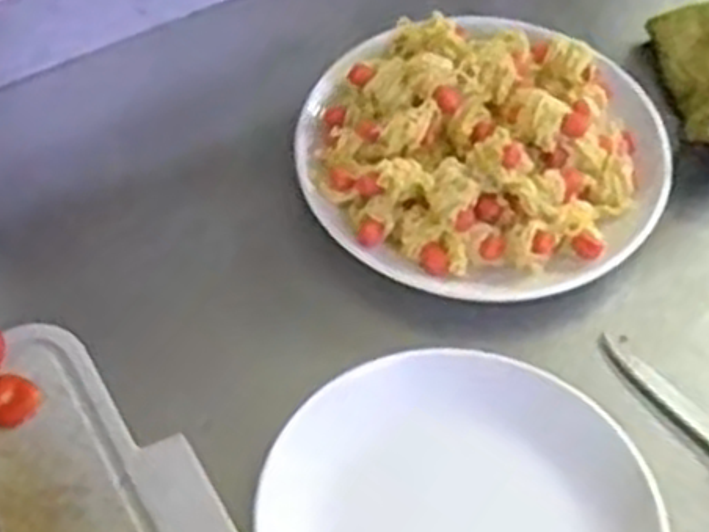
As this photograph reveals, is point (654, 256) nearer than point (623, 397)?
No

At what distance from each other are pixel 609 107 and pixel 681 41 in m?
0.101

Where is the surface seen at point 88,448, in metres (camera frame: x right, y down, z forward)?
(-0.162, 0.111, 0.652)

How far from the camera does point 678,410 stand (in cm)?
72.8

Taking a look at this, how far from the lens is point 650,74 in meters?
0.917

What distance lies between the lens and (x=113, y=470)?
65.0 cm

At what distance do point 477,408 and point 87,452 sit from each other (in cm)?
24.3

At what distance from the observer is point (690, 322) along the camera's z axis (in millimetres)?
774

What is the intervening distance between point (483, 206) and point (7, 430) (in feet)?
1.139

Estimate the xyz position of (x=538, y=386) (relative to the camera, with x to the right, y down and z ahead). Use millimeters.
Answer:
(113, 76, 697)

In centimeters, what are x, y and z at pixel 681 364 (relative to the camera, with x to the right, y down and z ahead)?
(21.5, 6.7, 75.4)

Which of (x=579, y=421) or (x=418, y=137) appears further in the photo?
(x=418, y=137)

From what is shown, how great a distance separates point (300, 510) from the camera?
0.649m

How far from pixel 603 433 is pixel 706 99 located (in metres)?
0.273

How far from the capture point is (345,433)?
0.674 m

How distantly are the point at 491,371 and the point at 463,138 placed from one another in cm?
18.4

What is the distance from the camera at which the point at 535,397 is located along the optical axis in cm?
69.4

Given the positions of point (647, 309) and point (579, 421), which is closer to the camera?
point (579, 421)

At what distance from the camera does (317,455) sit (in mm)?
666

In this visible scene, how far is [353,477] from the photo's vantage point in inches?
26.12

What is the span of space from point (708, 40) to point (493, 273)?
0.912 feet
